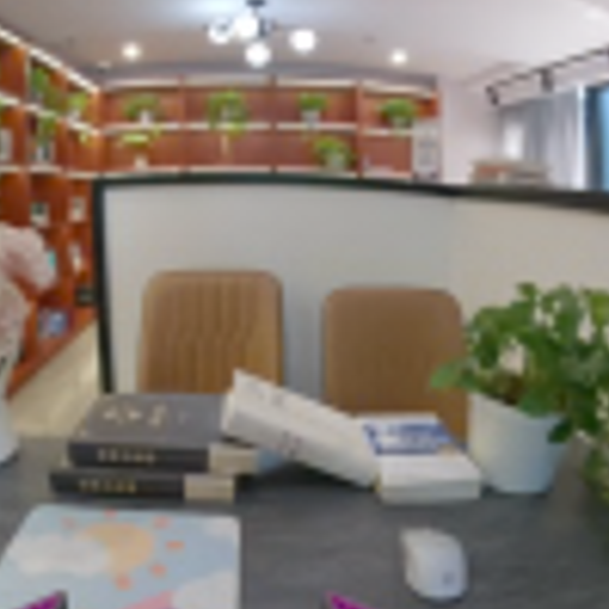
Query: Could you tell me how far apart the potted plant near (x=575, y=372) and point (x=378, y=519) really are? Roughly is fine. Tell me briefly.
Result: Best guess: 0.3 m.
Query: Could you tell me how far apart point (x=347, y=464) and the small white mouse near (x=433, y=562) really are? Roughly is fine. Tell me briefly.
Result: Best guess: 0.2 m.
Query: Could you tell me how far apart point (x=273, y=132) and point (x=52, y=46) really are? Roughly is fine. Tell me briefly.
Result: Best guess: 2.1 m.
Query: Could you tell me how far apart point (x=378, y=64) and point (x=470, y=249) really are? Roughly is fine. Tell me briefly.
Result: Best guess: 3.5 m.
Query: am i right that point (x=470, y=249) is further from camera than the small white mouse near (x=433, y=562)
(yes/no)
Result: Yes
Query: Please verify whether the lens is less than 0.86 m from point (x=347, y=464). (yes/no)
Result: Yes
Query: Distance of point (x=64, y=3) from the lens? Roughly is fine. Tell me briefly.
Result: About 2.5 m.
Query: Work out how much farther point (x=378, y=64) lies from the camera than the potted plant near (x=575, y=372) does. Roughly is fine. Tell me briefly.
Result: The gap is 3.9 m.
